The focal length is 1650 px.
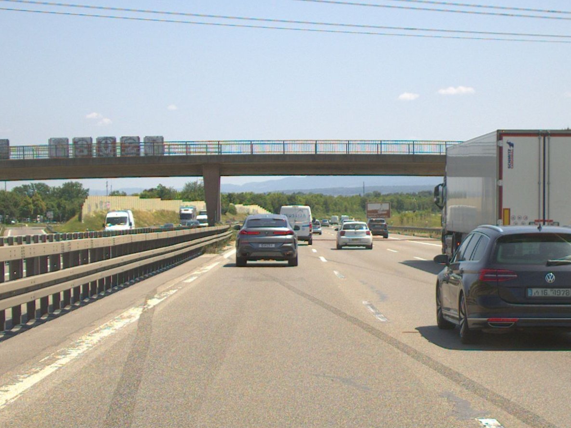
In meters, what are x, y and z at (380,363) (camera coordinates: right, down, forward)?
(0.98, 1.53, 17.06)

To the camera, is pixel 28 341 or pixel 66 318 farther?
pixel 66 318

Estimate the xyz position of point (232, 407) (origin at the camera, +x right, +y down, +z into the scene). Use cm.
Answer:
(-42, 152, 1311)

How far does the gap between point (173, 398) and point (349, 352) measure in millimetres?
4901

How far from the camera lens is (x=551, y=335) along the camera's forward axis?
57.6 feet

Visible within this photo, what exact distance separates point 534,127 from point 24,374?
30.2 m

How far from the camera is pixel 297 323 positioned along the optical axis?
2308cm

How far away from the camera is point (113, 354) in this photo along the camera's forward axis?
17840 mm

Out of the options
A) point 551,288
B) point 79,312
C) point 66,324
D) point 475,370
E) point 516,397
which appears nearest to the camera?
point 516,397

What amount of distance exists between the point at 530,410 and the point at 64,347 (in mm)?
7123

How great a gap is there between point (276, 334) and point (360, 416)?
330 inches

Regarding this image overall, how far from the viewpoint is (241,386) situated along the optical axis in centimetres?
1464

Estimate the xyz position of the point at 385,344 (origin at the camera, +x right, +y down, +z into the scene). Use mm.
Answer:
(1173, 1521, 19376)

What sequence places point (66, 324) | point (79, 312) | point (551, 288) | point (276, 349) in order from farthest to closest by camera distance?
point (79, 312) > point (66, 324) > point (276, 349) > point (551, 288)

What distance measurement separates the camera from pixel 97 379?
15270mm

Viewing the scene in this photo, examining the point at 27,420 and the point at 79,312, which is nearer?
the point at 27,420

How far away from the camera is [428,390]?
47.1 ft

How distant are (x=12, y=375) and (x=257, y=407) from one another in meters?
3.38

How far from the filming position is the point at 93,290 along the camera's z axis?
97.1ft

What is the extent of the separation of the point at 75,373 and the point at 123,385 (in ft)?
4.10

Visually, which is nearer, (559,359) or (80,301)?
(559,359)

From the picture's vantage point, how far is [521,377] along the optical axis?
618 inches

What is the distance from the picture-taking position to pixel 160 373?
627 inches
